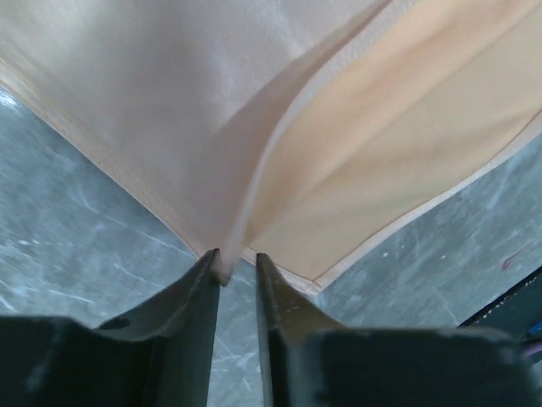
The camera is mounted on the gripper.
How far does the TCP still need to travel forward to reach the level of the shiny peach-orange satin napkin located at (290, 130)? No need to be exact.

5 centimeters.

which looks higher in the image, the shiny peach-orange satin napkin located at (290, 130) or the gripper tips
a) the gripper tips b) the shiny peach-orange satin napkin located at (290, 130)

b) the shiny peach-orange satin napkin located at (290, 130)

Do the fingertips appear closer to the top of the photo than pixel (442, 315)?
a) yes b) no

a) yes

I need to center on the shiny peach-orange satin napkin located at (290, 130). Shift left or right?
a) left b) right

b) right

